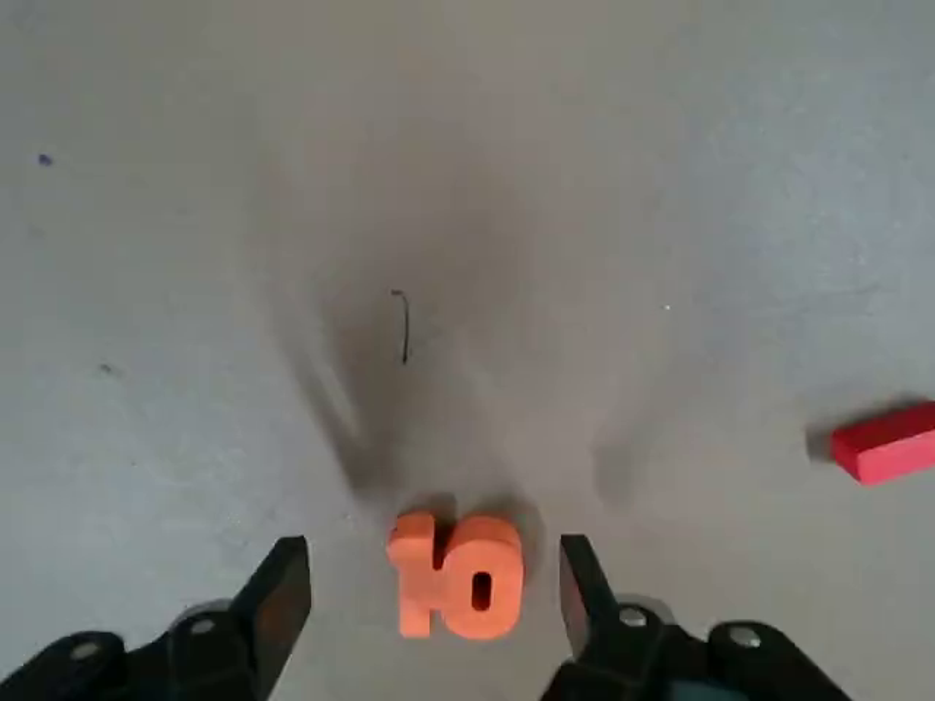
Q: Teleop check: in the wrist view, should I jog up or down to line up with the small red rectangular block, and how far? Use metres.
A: up by 0.029
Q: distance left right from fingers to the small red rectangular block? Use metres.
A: right by 0.121
